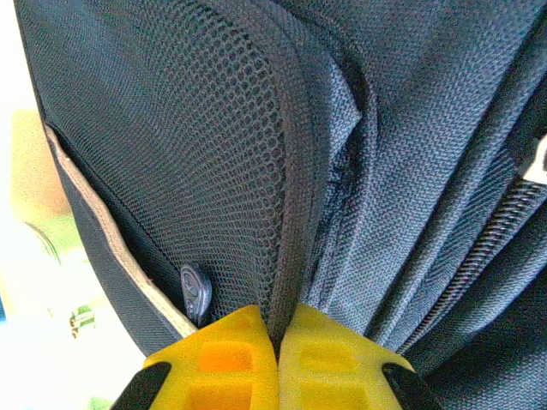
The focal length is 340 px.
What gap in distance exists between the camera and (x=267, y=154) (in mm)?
80

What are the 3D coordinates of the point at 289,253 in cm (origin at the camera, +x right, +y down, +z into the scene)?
(0.4, 1.2, 8.2)

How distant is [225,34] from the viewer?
3.15 inches

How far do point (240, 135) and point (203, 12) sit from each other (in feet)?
0.104

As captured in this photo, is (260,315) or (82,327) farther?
(82,327)

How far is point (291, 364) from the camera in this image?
0.063m

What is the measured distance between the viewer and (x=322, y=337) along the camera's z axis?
73 mm

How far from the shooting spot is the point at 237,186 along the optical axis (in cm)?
9.1

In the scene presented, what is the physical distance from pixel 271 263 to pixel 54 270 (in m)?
0.406

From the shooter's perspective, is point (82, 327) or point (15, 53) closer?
point (82, 327)

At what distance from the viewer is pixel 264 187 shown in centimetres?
8.2

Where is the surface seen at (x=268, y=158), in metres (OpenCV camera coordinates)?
(-0.001, -0.011, 0.080)

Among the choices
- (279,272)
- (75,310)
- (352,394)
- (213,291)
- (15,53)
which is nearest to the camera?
(352,394)

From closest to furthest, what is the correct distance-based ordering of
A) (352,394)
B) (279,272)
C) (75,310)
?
(352,394), (279,272), (75,310)

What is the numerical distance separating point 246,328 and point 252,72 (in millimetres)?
59

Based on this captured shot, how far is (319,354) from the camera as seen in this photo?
71mm

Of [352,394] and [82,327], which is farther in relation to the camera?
[82,327]

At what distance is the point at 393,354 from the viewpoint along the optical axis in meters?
0.066

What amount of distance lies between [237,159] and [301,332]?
0.045 meters

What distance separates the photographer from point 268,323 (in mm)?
79

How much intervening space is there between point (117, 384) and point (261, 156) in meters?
0.470

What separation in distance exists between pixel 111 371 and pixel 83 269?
0.462ft

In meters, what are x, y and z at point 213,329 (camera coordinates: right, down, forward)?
(-0.014, 0.029, 0.077)
